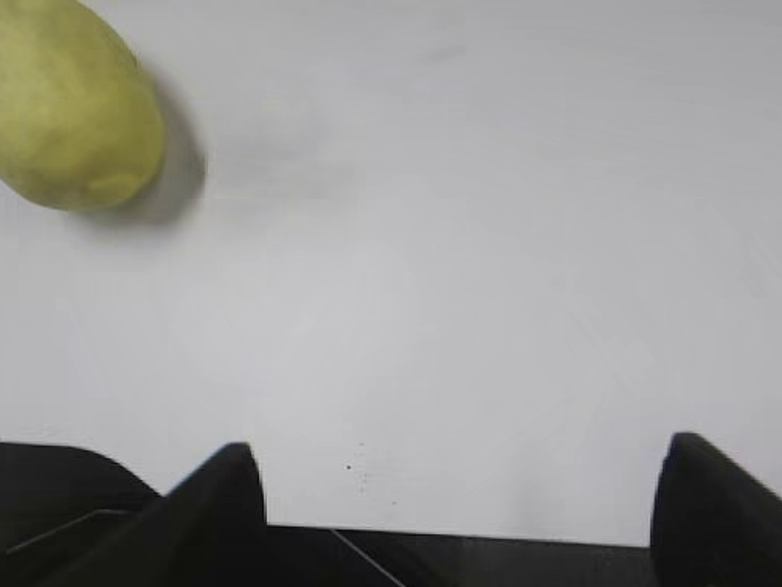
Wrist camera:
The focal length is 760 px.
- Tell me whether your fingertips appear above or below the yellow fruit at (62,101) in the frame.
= Below
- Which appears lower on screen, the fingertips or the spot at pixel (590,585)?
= The spot at pixel (590,585)
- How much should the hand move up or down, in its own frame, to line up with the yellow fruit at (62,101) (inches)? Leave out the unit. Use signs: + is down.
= -1.7
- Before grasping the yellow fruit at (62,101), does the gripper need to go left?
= Yes
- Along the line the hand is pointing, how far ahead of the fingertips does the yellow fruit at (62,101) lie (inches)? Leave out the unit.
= 6.2
